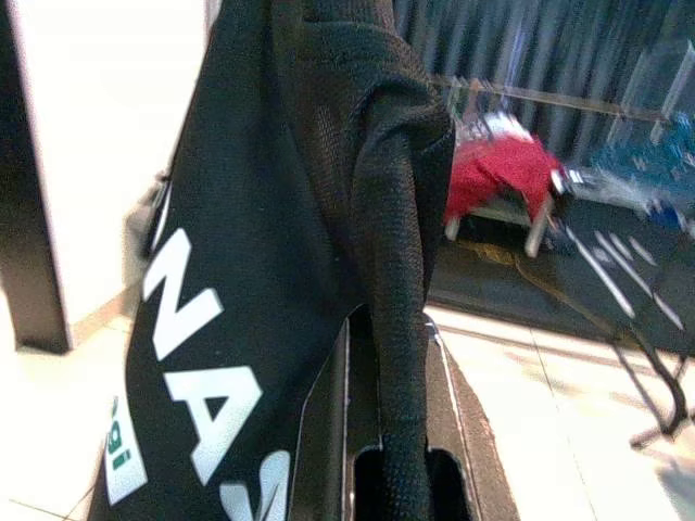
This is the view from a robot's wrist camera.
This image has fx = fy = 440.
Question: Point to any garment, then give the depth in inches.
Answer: <294, 261>, 4.6 in

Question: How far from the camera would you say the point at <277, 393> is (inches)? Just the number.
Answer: 4.5

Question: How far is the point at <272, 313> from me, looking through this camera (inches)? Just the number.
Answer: 4.7

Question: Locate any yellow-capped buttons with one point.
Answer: No yellow-capped buttons in view.

